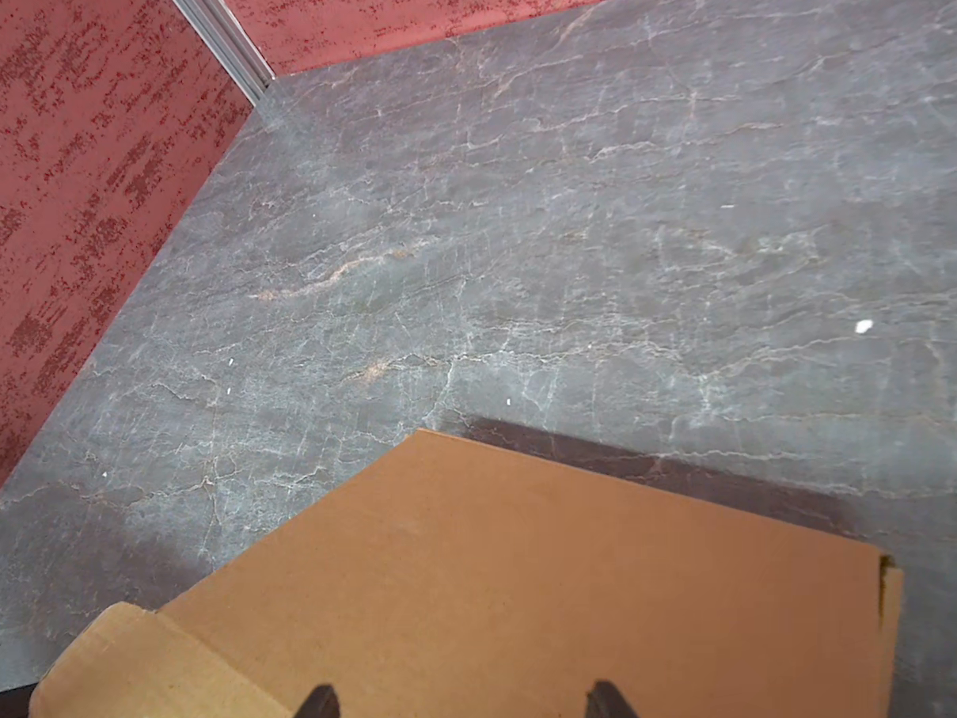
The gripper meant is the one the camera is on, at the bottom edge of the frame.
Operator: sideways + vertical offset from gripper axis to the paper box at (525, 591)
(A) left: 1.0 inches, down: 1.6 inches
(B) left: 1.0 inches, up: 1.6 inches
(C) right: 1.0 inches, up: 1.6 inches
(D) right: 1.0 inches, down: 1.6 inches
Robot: (D) right: 1.0 inches, down: 1.6 inches
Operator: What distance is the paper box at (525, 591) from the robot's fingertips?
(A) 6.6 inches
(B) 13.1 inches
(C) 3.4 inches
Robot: (C) 3.4 inches
